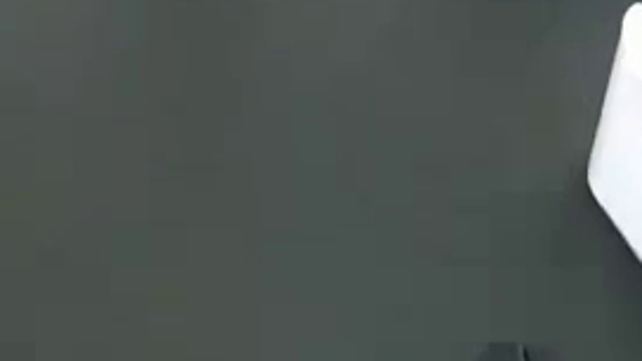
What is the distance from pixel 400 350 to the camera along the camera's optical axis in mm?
282

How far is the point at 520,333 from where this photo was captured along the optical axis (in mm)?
285

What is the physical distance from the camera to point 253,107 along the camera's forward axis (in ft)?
1.17

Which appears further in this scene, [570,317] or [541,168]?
[541,168]

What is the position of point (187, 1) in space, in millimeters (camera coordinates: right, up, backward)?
(-63, 87, -401)

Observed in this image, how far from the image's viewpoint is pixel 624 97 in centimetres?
28.3

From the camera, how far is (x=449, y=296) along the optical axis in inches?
11.66

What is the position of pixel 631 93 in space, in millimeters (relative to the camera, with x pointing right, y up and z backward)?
(117, 33, -277)

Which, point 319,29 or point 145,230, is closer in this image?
point 145,230

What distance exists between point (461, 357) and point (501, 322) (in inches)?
0.90

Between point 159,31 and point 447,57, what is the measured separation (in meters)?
0.14

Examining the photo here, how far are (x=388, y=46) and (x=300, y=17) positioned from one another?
1.82 inches

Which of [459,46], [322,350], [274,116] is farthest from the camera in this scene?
[459,46]

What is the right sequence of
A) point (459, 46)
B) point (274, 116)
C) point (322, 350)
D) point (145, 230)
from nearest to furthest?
1. point (322, 350)
2. point (145, 230)
3. point (274, 116)
4. point (459, 46)

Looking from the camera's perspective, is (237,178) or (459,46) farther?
(459,46)

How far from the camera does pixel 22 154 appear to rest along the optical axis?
339 mm

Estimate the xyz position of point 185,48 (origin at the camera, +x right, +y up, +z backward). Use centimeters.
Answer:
(-6.1, 6.1, -38.1)

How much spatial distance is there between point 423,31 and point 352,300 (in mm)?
162

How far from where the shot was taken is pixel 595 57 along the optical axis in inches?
15.14

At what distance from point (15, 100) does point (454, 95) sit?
0.19m

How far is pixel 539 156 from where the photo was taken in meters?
0.34

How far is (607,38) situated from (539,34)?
3.7 centimetres

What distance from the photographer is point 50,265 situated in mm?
305
